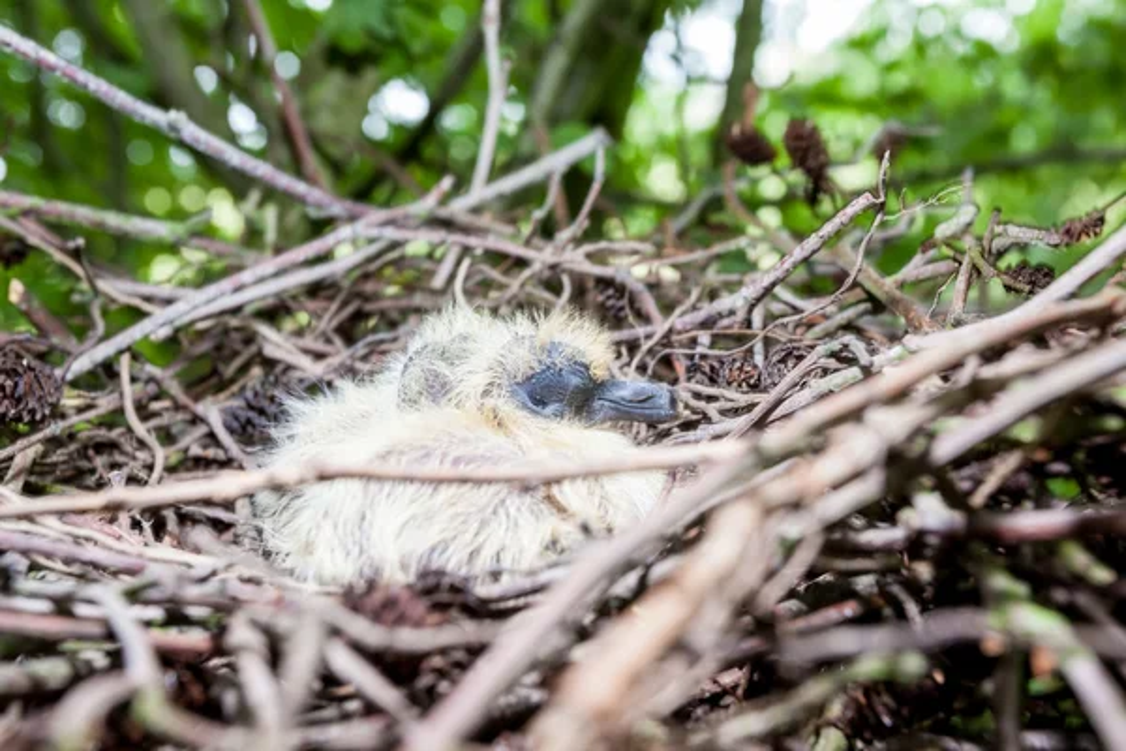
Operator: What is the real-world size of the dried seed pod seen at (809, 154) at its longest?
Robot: 2.0 cm.
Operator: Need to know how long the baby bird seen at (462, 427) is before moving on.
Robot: 9.0 cm.
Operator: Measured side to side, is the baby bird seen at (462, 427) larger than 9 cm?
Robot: No.
